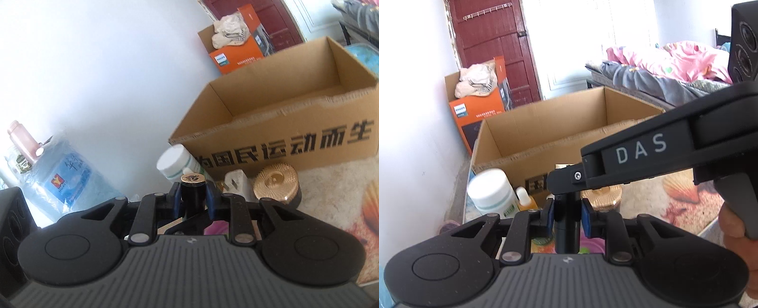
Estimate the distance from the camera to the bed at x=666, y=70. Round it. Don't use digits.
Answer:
Seventy-four centimetres
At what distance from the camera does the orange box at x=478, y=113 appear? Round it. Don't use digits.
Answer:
One hundred twenty-eight centimetres
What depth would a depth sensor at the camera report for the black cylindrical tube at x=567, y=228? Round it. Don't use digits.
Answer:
Thirteen centimetres
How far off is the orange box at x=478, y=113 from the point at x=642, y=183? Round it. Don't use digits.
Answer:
One hundred thirty-two centimetres
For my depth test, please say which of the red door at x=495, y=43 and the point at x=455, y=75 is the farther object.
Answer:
The red door at x=495, y=43
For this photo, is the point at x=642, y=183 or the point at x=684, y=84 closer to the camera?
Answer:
The point at x=642, y=183
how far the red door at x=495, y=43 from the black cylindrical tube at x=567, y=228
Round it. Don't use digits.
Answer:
Two hundred fifteen centimetres
